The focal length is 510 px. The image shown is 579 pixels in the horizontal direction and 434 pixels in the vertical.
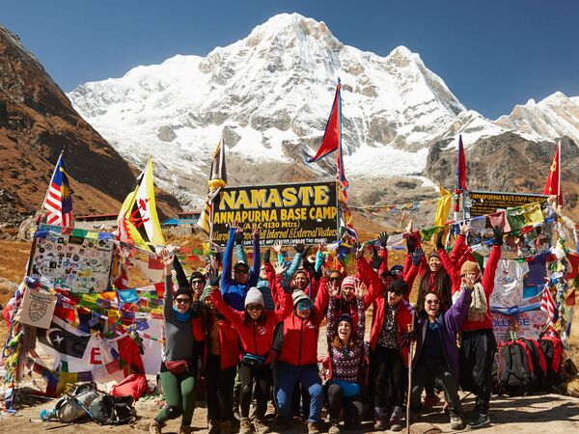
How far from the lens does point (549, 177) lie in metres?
11.5

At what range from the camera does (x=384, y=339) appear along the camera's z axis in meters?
6.15

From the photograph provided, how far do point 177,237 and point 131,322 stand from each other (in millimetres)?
27468

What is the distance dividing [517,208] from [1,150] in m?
69.2

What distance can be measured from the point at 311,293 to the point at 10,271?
18.8 meters

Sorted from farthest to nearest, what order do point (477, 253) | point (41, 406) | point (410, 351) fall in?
1. point (477, 253)
2. point (41, 406)
3. point (410, 351)

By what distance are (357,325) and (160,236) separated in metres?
4.24

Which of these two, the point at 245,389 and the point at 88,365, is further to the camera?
the point at 88,365

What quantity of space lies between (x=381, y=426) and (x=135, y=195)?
5907 millimetres

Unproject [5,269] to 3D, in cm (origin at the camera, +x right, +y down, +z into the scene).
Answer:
(-1216, 225, 2211)

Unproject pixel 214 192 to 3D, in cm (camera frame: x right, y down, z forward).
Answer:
(-163, -54, 1123)

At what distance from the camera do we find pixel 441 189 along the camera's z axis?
14.2 metres

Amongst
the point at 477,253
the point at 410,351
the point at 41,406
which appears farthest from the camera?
the point at 477,253

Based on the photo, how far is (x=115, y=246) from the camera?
8.71 metres

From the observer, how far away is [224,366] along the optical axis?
5912mm

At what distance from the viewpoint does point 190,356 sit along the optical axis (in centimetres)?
589

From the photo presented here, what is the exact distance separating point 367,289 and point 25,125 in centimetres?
8003

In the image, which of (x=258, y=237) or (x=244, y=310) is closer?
(x=244, y=310)

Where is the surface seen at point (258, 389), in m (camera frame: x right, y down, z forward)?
(-0.38, 2.08, 6.20)

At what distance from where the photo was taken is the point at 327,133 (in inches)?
472

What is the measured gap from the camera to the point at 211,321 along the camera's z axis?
6.03 metres

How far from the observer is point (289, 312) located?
6.32 m
